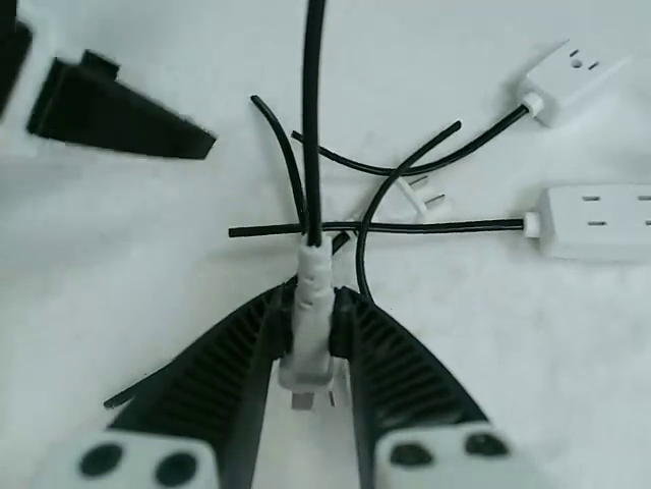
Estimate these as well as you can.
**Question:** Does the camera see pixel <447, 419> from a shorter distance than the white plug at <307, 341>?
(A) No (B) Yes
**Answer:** (B)

